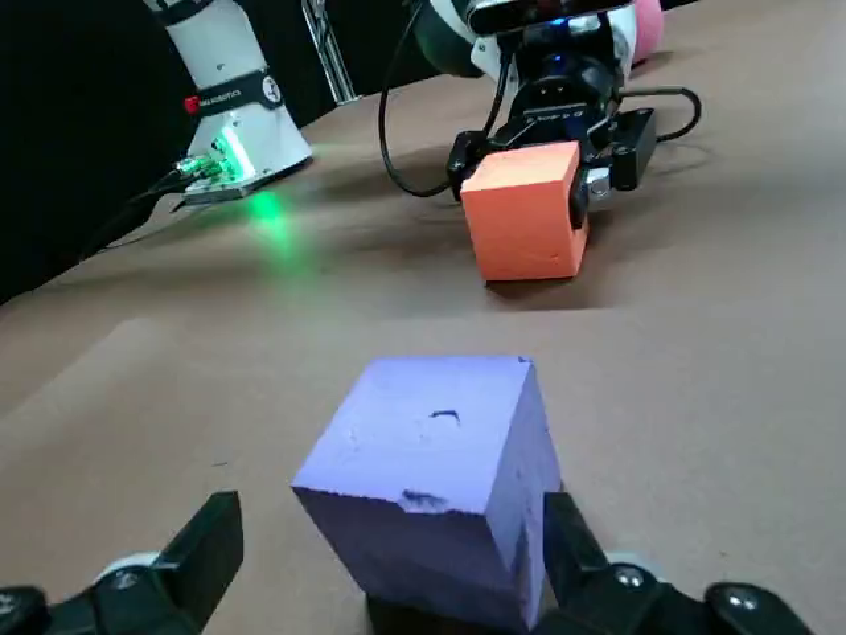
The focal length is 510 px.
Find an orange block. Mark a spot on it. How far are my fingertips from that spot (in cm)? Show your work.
Where the fingertips would meet: at (396, 499), depth ≈ 15.6 cm
Orange block: at (525, 212), depth ≈ 29.3 cm
Ahead = object depth − fingertip depth = 29.3 − 15.6 = 13.7 cm
Right of the fingertips ≈ 6.6 cm
Down from the fingertips ≈ -11.6 cm
Straight-line distance = √(ahead² + right² + down²) = √(13.7² + 6.6² + (-11.6)²) = 19.1 cm
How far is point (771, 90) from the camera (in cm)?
48.3
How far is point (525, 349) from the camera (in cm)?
26.3
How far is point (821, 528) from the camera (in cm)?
15.0
